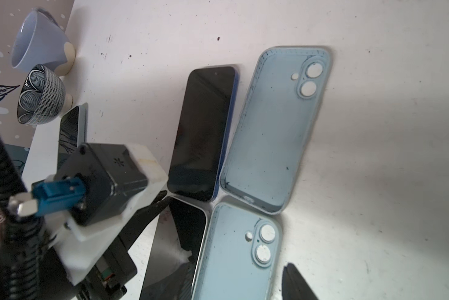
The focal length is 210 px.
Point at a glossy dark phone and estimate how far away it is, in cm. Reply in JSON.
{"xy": [210, 92], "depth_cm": 25.0}
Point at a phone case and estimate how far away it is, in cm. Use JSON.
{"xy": [281, 106], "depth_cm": 20.9}
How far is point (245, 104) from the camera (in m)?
0.228
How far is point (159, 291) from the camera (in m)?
0.232
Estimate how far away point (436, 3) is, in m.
0.163
